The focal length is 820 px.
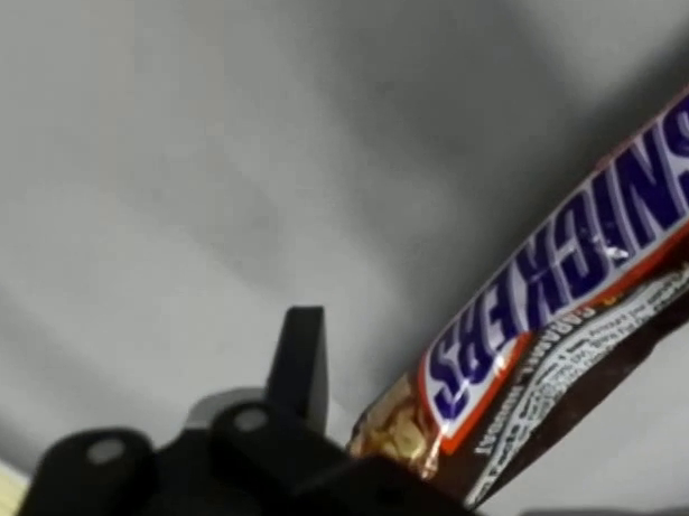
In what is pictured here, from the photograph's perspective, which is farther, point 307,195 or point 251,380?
point 251,380

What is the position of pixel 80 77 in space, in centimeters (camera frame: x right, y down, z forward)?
(-5.2, -3.6, 16.6)

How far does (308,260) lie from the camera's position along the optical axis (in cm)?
18.0

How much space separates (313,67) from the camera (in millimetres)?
159

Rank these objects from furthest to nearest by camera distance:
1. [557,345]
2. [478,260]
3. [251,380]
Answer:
[251,380] → [478,260] → [557,345]

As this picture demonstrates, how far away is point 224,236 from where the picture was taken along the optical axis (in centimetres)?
17.9

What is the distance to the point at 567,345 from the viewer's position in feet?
0.51

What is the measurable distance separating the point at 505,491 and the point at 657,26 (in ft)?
0.38

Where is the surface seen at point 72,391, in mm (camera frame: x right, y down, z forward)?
(-65, 32, 202)

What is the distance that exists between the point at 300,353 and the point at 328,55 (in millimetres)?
59

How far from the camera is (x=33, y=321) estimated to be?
7.70 inches

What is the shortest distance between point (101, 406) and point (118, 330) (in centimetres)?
2.2

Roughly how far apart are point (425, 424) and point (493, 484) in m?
0.03

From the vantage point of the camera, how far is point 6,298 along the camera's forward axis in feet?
0.63

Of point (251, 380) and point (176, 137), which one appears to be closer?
point (176, 137)

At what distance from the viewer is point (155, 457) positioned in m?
0.11

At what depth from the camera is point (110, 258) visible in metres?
0.19

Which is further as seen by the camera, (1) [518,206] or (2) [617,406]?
(2) [617,406]

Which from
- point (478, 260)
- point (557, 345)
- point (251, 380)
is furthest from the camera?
point (251, 380)

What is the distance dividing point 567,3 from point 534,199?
0.130 ft

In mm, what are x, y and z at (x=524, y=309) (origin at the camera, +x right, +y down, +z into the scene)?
(34, 10, 150)

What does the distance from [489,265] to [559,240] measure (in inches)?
1.13

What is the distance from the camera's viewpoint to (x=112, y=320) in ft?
0.64
